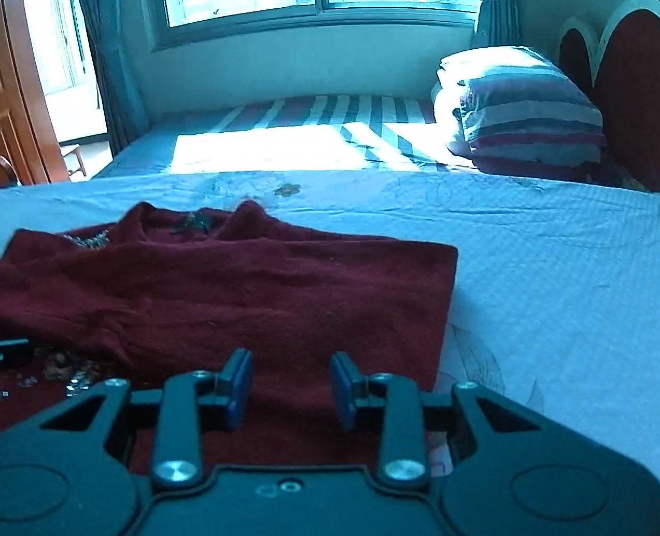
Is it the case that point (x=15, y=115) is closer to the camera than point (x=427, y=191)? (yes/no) No
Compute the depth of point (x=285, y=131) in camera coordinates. 1.41 metres
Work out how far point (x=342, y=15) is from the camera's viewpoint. 1.54 metres
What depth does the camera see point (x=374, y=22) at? 1.54 metres
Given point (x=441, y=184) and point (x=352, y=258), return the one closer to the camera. Point (x=352, y=258)
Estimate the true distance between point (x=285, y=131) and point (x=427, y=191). 1.11 metres
